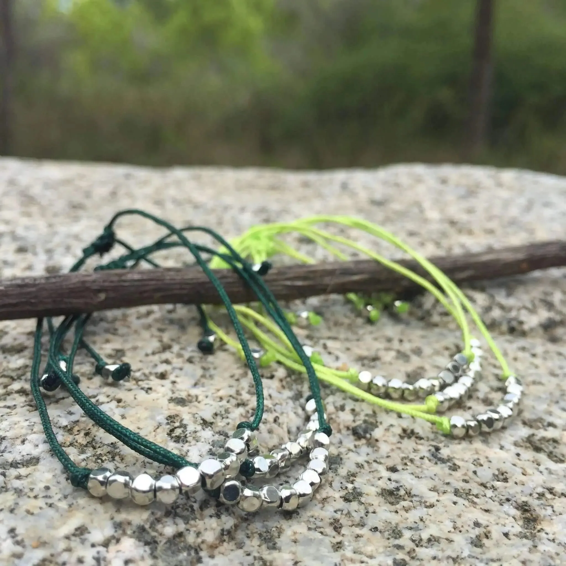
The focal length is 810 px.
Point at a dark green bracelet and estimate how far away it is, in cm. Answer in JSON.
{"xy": [244, 436], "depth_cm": 11.3}
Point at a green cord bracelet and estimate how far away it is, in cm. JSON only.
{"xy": [453, 304], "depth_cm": 15.8}
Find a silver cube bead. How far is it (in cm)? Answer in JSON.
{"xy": [143, 489], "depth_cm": 10.4}
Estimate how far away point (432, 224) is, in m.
0.200
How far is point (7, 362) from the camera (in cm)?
13.4
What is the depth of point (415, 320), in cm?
16.3
